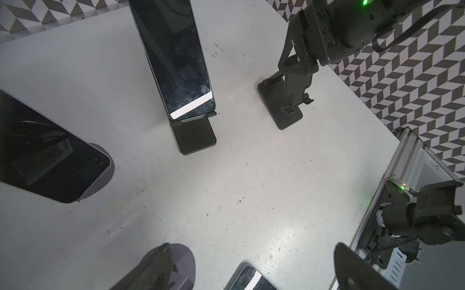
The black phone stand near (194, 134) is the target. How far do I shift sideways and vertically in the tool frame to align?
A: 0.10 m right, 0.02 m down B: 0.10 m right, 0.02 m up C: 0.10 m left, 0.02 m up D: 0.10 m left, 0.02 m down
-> D
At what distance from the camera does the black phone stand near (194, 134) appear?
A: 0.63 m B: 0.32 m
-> B
